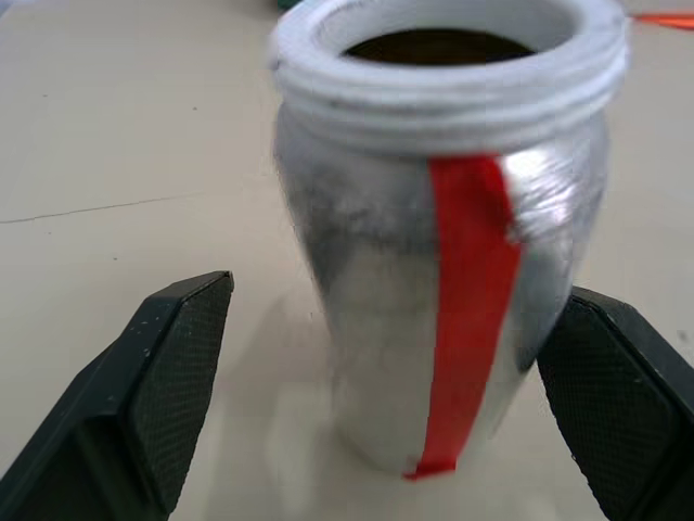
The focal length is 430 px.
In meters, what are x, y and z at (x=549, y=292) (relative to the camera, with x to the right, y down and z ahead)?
(0.029, 0.004, 0.061)

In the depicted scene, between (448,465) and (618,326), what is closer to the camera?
(618,326)

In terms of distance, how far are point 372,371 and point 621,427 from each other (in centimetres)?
3.9

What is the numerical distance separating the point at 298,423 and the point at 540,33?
0.350ft

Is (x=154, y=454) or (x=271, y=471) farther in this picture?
(x=271, y=471)

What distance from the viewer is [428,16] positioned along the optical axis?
6.4 centimetres

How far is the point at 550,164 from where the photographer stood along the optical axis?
0.054 m

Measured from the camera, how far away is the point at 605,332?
6.9 centimetres

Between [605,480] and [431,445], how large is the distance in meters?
0.037

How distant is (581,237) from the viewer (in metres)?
0.066

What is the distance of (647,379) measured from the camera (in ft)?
0.205

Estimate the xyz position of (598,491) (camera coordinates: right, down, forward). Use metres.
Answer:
(0.039, 0.036, 0.066)

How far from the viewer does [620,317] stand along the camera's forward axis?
0.066 m

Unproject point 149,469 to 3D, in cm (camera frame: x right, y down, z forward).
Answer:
(-2.8, 2.9, 6.0)

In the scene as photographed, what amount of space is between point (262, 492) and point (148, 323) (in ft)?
0.213

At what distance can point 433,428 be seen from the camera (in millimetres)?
89

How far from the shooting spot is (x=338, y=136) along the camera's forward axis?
0.053m

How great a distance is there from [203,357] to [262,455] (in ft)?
0.168

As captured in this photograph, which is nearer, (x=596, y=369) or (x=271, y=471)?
(x=596, y=369)

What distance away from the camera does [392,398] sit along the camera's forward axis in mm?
87

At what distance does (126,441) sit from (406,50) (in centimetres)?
6.9
